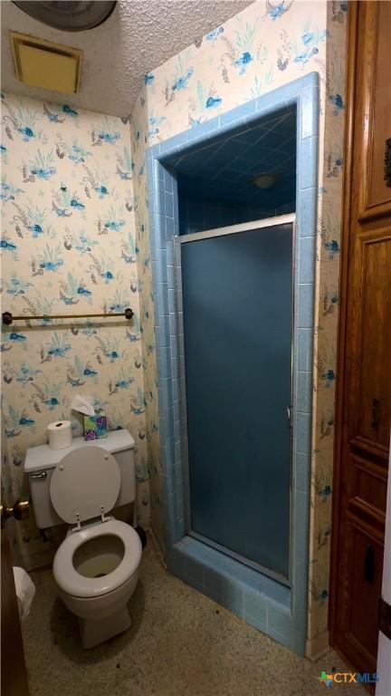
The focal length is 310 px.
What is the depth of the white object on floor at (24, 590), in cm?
104.9
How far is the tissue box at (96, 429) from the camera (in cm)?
175.5
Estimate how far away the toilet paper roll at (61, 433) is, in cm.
164.8
